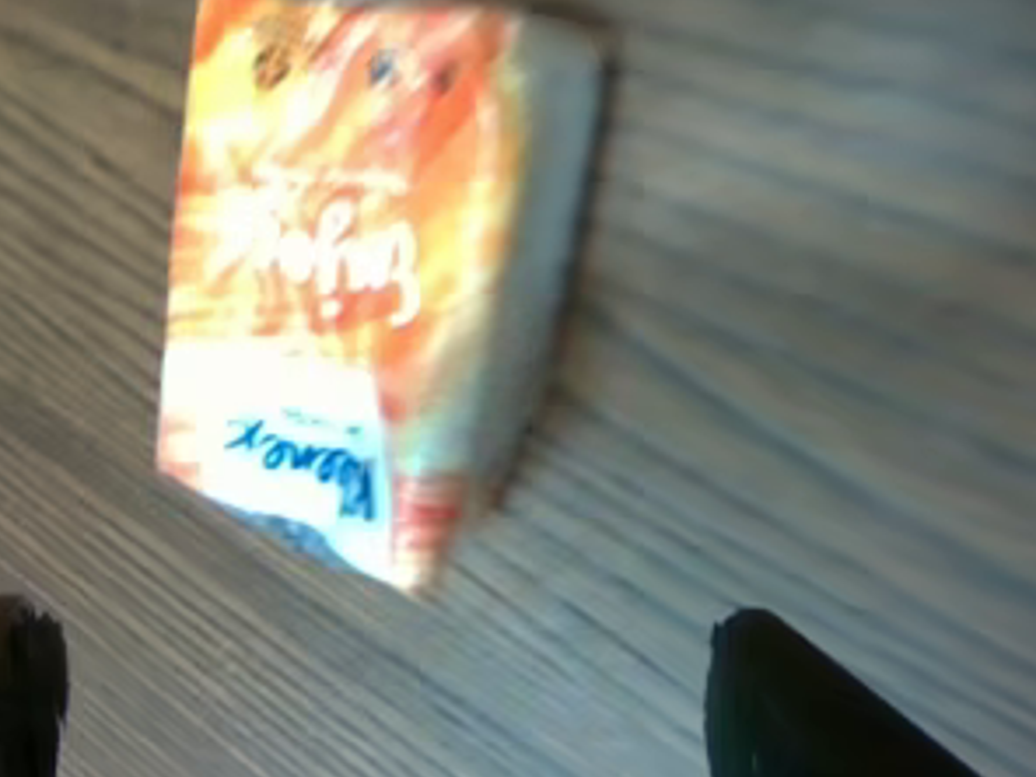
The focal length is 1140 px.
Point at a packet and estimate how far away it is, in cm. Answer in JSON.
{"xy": [393, 106], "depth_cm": 13.9}
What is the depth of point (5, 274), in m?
0.217
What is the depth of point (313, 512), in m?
0.154
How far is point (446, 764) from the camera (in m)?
0.186
